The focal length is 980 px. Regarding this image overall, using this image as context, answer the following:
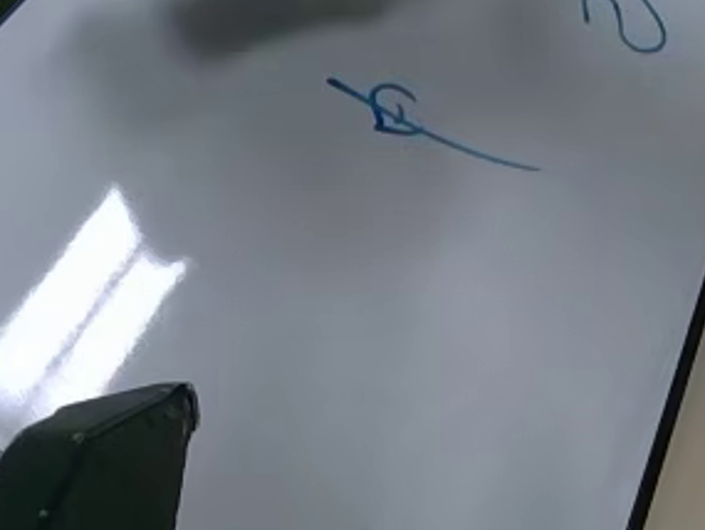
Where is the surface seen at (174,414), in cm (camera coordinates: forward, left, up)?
(10.2, 1.8, -1.6)

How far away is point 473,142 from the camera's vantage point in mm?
271

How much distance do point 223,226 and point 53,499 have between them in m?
0.163

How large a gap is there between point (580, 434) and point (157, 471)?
172 mm

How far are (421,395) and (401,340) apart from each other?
14 millimetres

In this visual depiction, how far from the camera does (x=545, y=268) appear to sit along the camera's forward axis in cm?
26.2

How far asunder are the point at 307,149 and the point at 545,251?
0.070 metres

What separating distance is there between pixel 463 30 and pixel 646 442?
0.129m

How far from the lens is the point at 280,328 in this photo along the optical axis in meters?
0.227

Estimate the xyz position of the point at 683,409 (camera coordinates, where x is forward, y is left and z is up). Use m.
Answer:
(0.263, -0.093, -0.041)

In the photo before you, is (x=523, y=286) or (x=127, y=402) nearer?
(x=127, y=402)

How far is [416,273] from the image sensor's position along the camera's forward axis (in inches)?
9.72

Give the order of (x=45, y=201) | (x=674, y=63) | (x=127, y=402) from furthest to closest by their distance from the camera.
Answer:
(x=674, y=63)
(x=45, y=201)
(x=127, y=402)

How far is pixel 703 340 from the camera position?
276mm

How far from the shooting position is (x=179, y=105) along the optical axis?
9.41 inches

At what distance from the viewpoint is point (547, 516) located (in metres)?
0.232

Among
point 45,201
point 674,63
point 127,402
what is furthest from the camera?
point 674,63

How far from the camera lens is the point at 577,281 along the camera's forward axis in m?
0.264

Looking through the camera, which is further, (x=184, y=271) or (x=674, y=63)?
(x=674, y=63)

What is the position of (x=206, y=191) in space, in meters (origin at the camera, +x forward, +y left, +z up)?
(0.233, 0.034, 0.017)

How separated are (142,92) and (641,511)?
0.162 metres

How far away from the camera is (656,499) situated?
24.8 cm

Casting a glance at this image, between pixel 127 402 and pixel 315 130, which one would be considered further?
pixel 315 130
